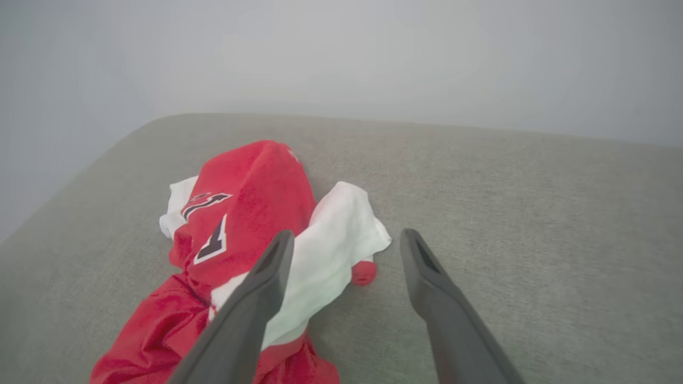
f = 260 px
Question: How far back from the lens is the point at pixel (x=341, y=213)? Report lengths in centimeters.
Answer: 16.6 centimetres

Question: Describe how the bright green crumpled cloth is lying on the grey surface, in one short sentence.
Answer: The crumpled cloth is red and white, not bright green, and it lies in a loose heap.

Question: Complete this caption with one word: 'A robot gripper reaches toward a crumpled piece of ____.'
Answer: fabric

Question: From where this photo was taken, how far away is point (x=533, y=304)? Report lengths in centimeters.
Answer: 17.2 centimetres

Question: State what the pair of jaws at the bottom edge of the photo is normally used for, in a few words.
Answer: gripping objects

